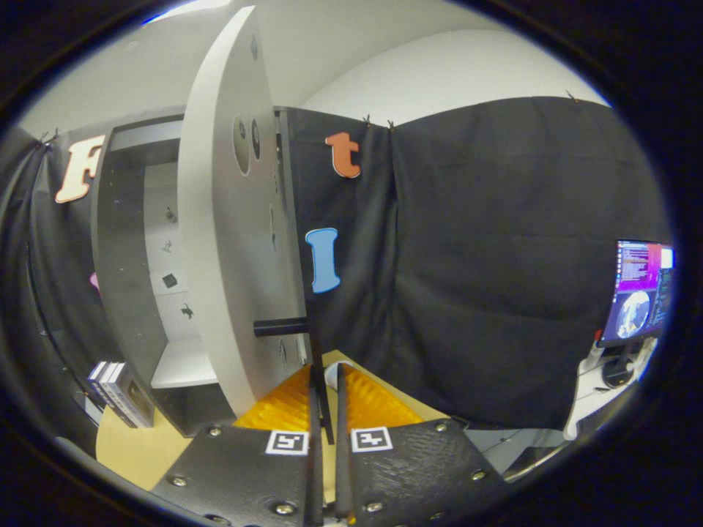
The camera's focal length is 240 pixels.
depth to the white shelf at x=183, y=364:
15.3 inches
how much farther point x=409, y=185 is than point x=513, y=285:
14.1 inches
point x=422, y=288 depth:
45.7 inches
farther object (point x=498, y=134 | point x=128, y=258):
point x=498, y=134
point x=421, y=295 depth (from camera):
46.0 inches
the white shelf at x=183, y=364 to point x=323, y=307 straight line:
29.2 inches
